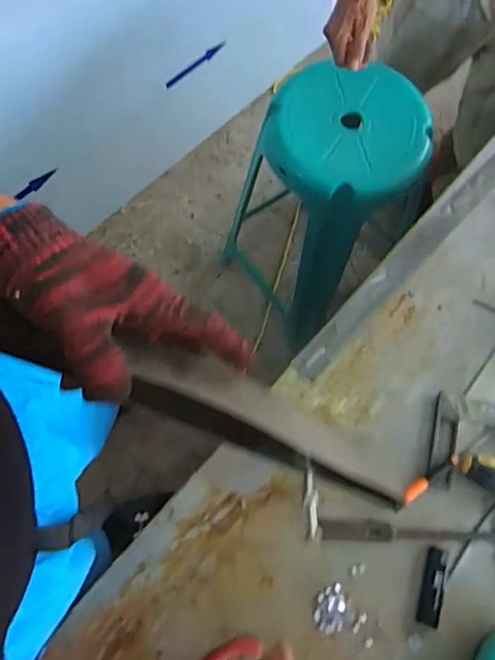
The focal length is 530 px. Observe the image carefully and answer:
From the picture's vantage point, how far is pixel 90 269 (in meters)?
0.32

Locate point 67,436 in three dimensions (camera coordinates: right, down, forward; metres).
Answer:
(-0.190, 0.108, 0.599)

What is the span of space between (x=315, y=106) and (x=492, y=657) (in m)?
0.79

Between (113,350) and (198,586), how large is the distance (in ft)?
1.38

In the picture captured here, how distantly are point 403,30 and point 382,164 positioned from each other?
15.20 inches

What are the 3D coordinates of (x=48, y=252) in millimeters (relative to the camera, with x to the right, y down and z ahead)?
(-116, -47, 315)

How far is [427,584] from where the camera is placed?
2.049 feet

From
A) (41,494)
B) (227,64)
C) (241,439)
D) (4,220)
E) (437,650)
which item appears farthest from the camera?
(227,64)

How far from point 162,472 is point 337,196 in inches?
31.54

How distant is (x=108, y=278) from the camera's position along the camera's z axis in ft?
1.06

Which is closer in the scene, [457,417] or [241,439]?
[241,439]

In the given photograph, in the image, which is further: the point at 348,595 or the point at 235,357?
the point at 348,595

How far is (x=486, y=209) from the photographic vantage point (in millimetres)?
753

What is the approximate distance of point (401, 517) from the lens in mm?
646

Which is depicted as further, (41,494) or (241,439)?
(41,494)

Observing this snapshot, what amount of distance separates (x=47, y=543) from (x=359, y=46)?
0.71m

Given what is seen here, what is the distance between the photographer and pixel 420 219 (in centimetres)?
75.9

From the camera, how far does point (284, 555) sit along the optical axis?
63.7cm

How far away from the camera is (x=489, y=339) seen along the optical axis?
711 millimetres

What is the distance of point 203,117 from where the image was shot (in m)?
1.54

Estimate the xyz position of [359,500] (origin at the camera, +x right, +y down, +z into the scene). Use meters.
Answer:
(0.133, 0.196, 0.657)

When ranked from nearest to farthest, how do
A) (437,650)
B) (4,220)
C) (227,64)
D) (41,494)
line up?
(4,220), (41,494), (437,650), (227,64)

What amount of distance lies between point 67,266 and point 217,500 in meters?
0.42
